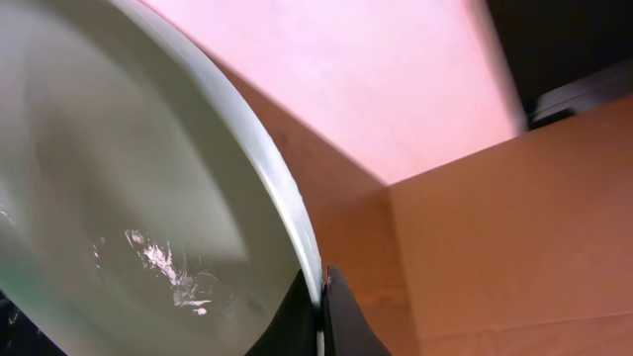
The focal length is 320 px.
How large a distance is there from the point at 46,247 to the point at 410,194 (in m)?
0.857

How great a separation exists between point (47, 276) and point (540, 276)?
802 mm

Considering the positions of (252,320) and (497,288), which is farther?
(497,288)

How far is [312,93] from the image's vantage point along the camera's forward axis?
1.991 feet

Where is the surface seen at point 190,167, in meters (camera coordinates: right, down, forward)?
(-0.043, -0.003, 0.112)

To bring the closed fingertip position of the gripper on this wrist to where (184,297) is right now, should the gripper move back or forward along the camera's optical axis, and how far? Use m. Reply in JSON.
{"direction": "forward", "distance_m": 0.041}

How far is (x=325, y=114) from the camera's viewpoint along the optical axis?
0.661 m

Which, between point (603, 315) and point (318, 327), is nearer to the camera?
point (318, 327)

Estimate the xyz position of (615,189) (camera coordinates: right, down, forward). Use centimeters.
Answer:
(59.7, 2.5, 62.9)

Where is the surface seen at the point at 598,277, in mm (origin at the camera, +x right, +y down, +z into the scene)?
(543, 192, 605)

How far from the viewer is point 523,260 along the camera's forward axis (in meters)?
0.688

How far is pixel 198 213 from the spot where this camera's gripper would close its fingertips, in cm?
5.3

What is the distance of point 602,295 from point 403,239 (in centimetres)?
41.3

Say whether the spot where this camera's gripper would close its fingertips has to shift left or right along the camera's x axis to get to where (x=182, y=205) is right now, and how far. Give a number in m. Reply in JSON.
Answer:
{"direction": "left", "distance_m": 0.049}

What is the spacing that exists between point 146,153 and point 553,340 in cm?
79.7

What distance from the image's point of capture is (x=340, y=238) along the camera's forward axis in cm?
65.3

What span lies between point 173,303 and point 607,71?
0.873 metres

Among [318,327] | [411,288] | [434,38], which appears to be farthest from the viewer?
[411,288]

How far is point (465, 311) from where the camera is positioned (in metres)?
0.724

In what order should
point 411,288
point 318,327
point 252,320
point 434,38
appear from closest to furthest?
point 318,327 → point 252,320 → point 434,38 → point 411,288

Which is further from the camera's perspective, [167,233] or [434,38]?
[434,38]

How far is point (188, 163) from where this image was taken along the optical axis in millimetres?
112

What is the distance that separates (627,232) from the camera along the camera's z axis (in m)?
0.599

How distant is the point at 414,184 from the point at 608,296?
0.460 meters

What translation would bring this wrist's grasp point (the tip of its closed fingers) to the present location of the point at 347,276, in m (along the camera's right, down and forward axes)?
(0.066, 0.159, 0.529)

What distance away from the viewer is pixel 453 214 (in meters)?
0.816

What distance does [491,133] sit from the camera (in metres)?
0.772
